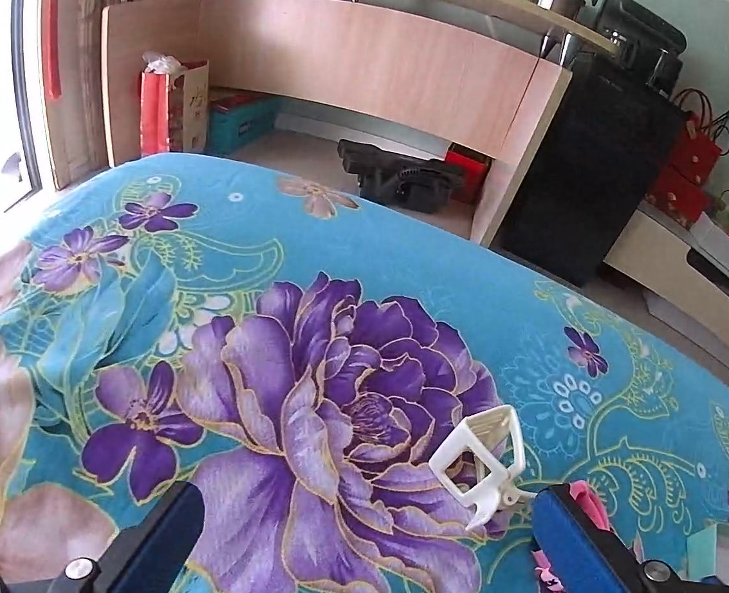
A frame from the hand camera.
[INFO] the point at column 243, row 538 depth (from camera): 14.1 cm.
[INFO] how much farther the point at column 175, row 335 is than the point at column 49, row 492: 8.2 cm.
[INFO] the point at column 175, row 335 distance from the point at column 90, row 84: 125.2 cm.
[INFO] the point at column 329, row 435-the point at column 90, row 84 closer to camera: The point at column 329, row 435.
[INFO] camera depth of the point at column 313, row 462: 17.5 cm.
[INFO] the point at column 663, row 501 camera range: 19.5 cm.
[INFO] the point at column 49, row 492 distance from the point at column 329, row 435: 14.8 cm.
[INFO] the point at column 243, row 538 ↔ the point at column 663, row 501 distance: 27.8 cm.
